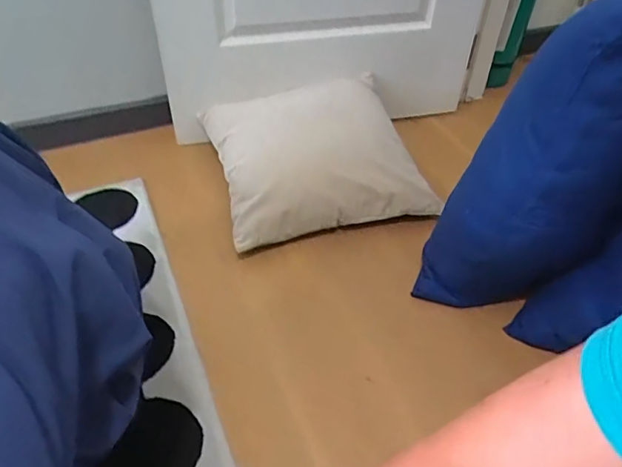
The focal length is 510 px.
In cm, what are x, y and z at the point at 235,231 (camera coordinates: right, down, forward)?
(-15.3, -0.4, 102.8)

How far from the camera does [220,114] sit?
1.234 m

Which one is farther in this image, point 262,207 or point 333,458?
point 262,207

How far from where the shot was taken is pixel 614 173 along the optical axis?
636 millimetres

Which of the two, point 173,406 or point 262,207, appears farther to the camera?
point 262,207

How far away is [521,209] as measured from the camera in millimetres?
746

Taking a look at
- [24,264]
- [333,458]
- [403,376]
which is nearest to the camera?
[24,264]

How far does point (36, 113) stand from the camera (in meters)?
1.308

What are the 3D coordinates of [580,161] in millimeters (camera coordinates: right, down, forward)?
(332, -89, 624)

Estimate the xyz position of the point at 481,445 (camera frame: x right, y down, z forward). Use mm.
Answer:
(102, 127, 302)

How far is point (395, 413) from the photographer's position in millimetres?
810

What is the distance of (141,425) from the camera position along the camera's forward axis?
0.784 metres

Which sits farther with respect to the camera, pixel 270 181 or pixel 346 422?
pixel 270 181

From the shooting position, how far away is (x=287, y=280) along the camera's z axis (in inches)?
36.61

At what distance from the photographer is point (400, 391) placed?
2.747ft

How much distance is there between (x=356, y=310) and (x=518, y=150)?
0.386 m

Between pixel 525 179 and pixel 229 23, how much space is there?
0.753 m

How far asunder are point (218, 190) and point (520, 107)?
2.331 feet

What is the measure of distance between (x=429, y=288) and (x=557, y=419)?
701mm

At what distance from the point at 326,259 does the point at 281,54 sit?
511 mm

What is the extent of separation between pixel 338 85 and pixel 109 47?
21.58 inches

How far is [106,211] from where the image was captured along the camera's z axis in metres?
1.134

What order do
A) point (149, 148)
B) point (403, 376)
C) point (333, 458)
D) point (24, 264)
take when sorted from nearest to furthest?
point (24, 264), point (333, 458), point (403, 376), point (149, 148)
